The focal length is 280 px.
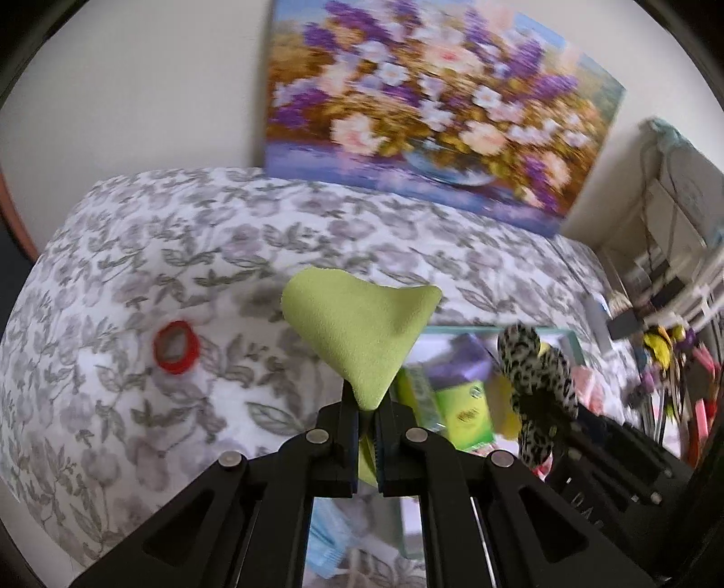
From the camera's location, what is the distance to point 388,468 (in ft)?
0.229

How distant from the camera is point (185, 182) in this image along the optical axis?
0.409m

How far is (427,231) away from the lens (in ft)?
1.364

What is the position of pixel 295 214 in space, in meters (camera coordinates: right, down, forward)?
(-0.099, -0.144, 0.392)

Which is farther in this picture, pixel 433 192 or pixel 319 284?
pixel 433 192

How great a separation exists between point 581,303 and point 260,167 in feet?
2.234

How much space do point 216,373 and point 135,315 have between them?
0.485ft

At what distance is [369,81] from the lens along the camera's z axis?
30.6 centimetres

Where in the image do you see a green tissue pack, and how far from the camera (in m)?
(466, 414), 0.230 m

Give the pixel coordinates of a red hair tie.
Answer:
(175,347)

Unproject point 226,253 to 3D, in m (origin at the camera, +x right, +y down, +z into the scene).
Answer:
(-0.182, -0.078, 0.338)

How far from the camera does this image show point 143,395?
224mm

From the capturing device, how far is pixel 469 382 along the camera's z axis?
0.262 meters

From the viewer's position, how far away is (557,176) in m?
0.378

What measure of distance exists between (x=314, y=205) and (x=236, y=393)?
0.298m

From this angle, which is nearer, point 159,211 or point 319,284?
point 319,284

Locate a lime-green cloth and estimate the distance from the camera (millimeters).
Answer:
[362,335], 111 millimeters

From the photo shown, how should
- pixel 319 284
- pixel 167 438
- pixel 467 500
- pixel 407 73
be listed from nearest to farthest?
pixel 467 500 → pixel 319 284 → pixel 167 438 → pixel 407 73

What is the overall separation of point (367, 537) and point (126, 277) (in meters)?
0.442

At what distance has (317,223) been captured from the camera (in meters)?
0.388
